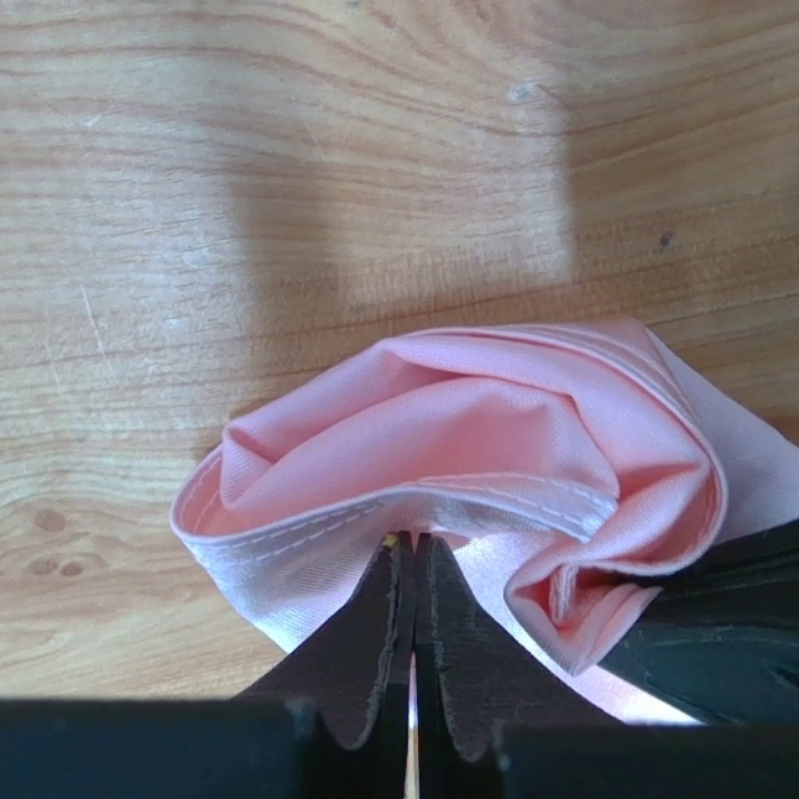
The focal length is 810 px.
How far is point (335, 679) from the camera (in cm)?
8.2
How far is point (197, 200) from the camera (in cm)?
12.8
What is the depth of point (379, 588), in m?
0.11
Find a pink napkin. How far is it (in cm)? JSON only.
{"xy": [510, 437], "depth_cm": 12.9}
